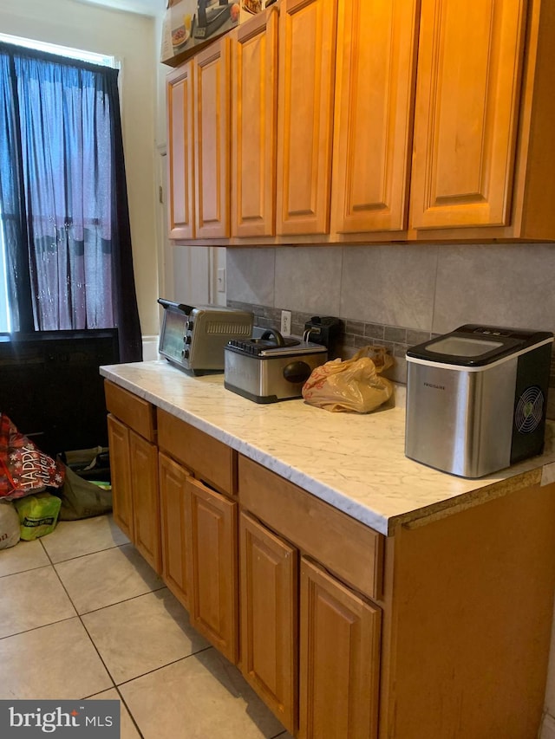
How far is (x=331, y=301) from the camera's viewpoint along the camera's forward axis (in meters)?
2.11

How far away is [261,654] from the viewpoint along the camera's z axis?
4.89ft

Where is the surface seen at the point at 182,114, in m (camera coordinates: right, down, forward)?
(-0.39, -1.06, 2.29)

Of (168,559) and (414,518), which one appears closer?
(414,518)

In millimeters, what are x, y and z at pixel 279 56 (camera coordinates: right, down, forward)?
(7, -993, 1753)

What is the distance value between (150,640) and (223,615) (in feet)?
1.55

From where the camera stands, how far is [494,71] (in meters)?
1.15

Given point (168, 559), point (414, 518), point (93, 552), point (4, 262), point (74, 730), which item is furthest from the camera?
point (4, 262)

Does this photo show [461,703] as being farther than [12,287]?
No

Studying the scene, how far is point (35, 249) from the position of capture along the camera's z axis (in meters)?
3.20

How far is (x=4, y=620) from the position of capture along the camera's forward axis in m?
2.06

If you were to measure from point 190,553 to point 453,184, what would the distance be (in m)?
1.34

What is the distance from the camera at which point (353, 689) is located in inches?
46.4

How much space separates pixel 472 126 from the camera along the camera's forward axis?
1203 millimetres

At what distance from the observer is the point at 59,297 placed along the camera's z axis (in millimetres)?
3309

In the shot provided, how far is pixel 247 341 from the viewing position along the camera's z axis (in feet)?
6.26

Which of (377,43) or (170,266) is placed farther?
(170,266)

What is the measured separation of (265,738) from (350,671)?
0.60 meters

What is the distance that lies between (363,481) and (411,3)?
1120 mm

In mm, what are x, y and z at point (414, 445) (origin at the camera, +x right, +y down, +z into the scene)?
(313, 175, 1267)

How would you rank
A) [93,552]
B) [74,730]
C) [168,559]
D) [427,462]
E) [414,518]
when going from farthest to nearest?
[93,552] > [168,559] > [74,730] > [427,462] > [414,518]

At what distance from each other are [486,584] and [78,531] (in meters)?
2.09

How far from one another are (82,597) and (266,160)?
1808 mm
